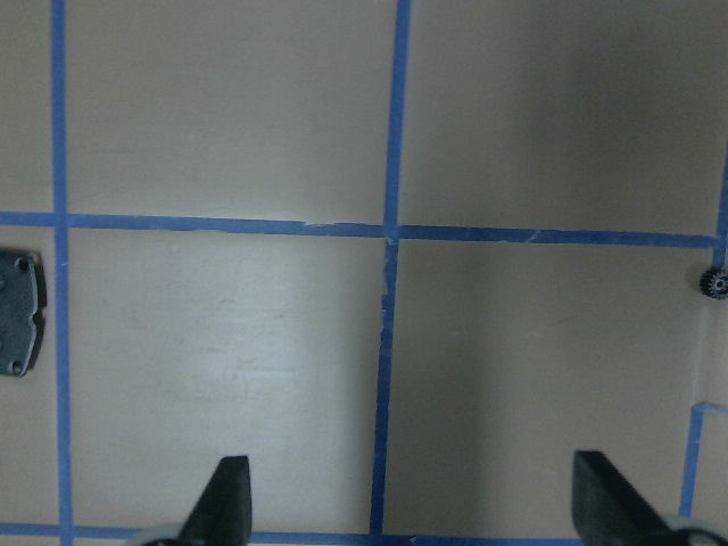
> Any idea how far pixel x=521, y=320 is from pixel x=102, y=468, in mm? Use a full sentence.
Measured point to point, pixel x=521, y=320 and pixel x=102, y=468 are 336 mm apart.
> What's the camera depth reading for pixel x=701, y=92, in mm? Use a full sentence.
From where the picture was taken, pixel x=701, y=92 is about 372 mm away.
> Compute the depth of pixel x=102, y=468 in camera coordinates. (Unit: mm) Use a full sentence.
From where the picture was taken, pixel x=102, y=468 is about 404 mm away.
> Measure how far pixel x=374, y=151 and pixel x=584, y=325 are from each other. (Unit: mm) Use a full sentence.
The actual distance between pixel x=374, y=151 and pixel x=584, y=325 is close to 201 mm.
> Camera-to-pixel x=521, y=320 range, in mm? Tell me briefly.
Pixel x=521, y=320 is at a depth of 395 mm.
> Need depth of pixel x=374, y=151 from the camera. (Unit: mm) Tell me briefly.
Measured from the camera, pixel x=374, y=151 is 374 mm away.
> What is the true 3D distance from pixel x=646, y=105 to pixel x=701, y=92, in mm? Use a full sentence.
The segment joining pixel x=646, y=105 and pixel x=701, y=92 has a length of 39 mm.
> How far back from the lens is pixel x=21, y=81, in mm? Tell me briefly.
The camera depth at pixel x=21, y=81 is 362 mm.
